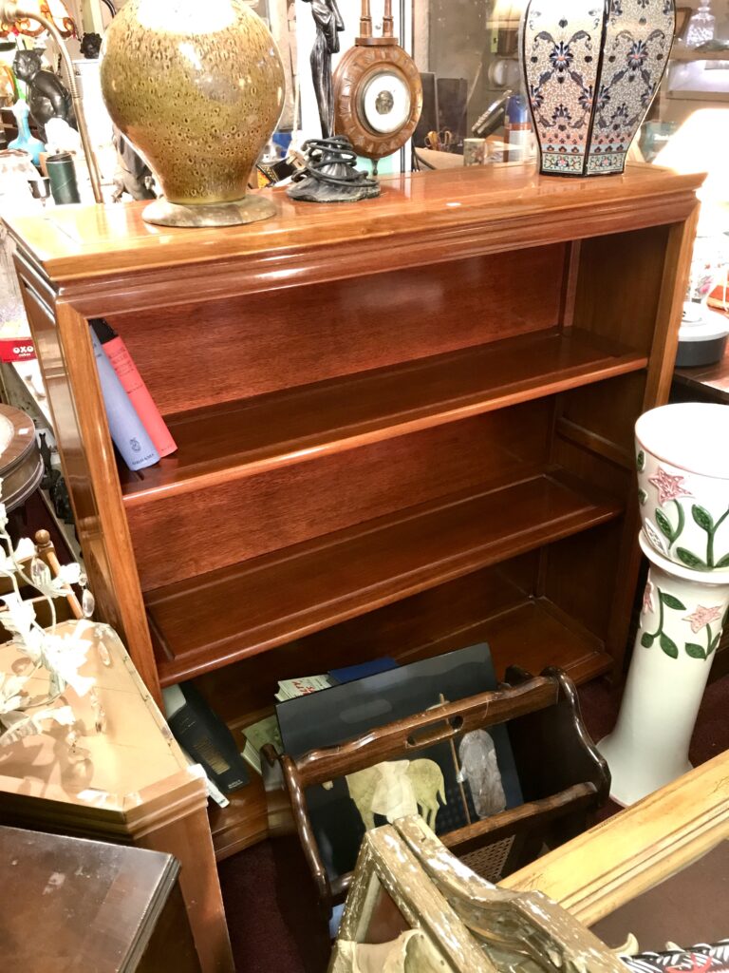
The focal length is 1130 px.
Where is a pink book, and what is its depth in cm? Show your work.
Position in the image: (135, 388)
Edges: (97, 318), (169, 453)
Apparent span = sqrt((169 - 97)**2 + (453 - 318)**2) = 153 px
Physical span ~ 21.8 cm
Depth = focal length * physical span / apparent span = 1130 * 21.8 / 153 = 161.0 cm
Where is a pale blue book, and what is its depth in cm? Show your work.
Position in the image: (122, 414)
Edges: (88, 329), (144, 467)
Apparent span = sqrt((144 - 88)**2 + (467 - 329)**2) = 149 px
Physical span ~ 21.2 cm
Depth = focal length * physical span / apparent span = 1130 * 21.2 / 149 = 160.8 cm
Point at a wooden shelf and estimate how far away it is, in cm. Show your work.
Position in the image: (373, 410)
Edges: (124, 472), (642, 355)
Apparent span = sqrt((642 - 124)**2 + (472 - 355)**2) = 531 px
Physical span ~ 86.2 cm
Depth = focal length * physical span / apparent span = 1130 * 86.2 / 531 = 183.4 cm
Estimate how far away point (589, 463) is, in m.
2.273
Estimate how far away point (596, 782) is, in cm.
177.4
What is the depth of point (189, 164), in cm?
150.7
